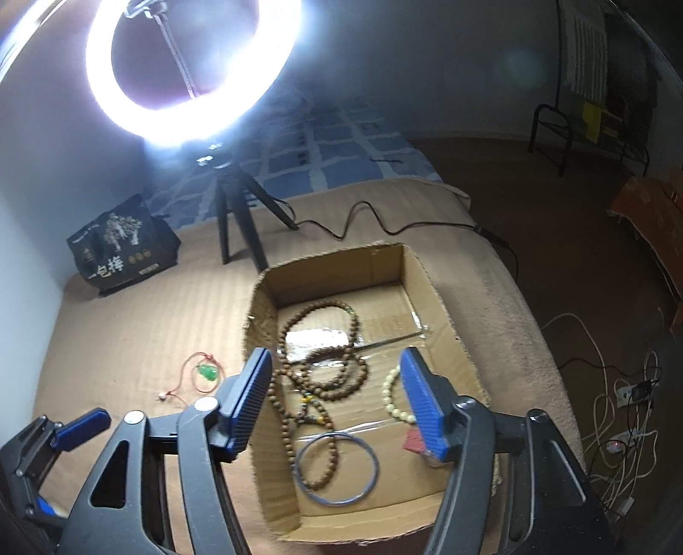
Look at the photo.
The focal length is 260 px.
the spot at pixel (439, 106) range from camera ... 1261 millimeters
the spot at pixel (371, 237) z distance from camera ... 380 millimeters
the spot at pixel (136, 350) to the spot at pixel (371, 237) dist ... 404 millimeters
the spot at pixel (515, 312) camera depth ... 270 millimeters
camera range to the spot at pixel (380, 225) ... 388 millimeters
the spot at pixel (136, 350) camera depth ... 310 millimeters
